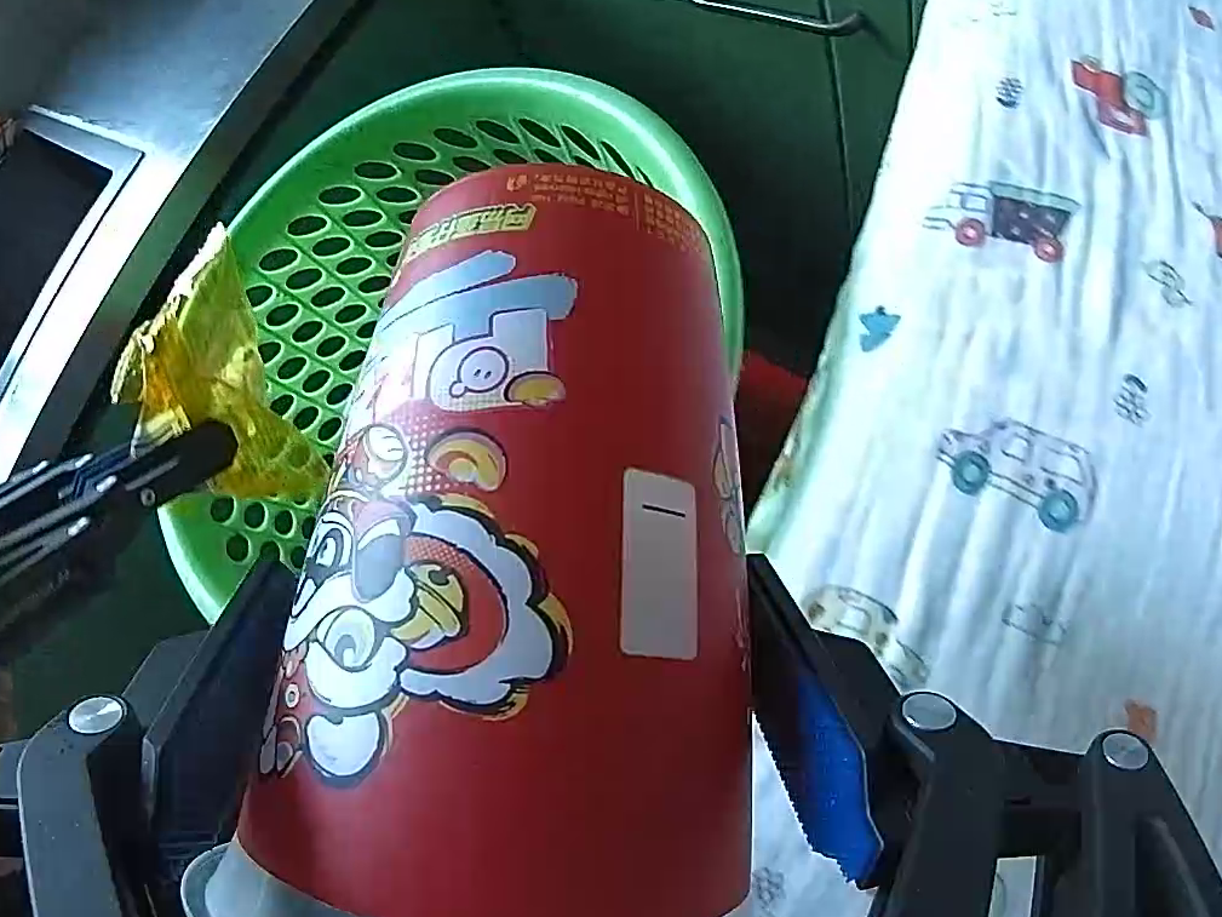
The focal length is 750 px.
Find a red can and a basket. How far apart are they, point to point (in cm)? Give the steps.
Red can: pixel (504, 746), depth ≈ 7.2 cm
Basket: pixel (322, 231), depth ≈ 38.2 cm
Offset in the image plane ≈ 15.1 cm
Depth offset = 38.2 - 7.2 = 31.0 cm
Straight-line distance = √(offset in the image plane² + depth offset²) = √(15.1² + 31.0²) = 34.5 cm
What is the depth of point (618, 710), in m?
0.077
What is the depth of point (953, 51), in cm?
24.5
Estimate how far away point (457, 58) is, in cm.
61.5
